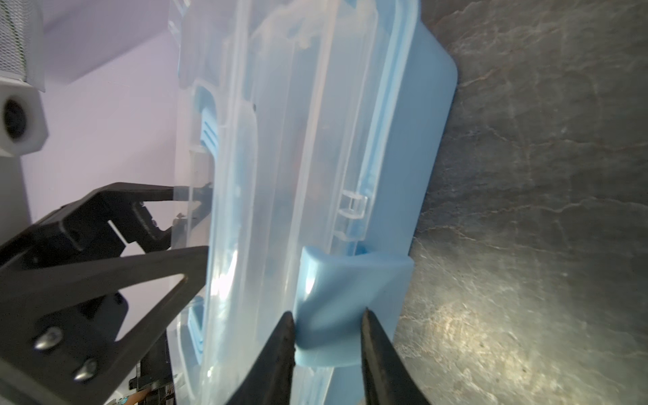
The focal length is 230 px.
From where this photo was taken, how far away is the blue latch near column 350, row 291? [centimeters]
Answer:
~8.3 centimeters
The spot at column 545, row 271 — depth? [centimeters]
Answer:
~10.9 centimeters
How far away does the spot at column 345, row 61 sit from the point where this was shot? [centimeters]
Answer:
~8.1 centimeters
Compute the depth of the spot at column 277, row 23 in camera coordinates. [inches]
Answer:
~3.1 inches
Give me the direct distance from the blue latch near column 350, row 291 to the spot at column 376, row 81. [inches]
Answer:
~2.9 inches
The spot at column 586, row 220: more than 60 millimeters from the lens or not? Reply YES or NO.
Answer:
YES
